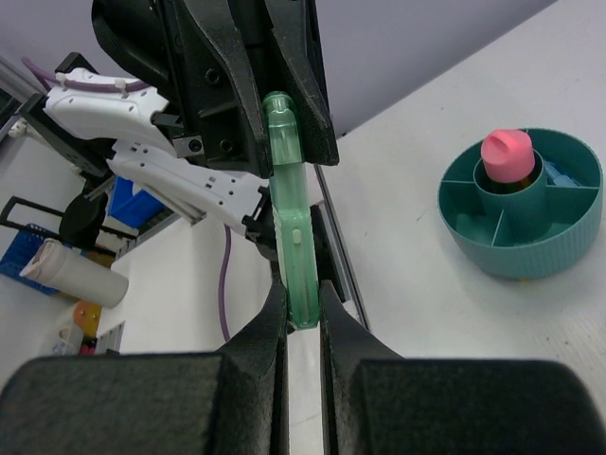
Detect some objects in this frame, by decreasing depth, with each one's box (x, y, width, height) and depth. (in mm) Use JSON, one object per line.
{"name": "blue plastic bin", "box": [0, 224, 57, 71], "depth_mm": 2204}
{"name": "blue plastic bin", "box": [109, 176, 55, 52], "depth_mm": 1051}
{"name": "white cylindrical container", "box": [20, 239, 108, 69], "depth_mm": 726}
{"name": "teal round organizer", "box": [438, 129, 165, 150], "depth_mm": 384}
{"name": "pink bottle cap", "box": [481, 130, 54, 53], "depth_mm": 324}

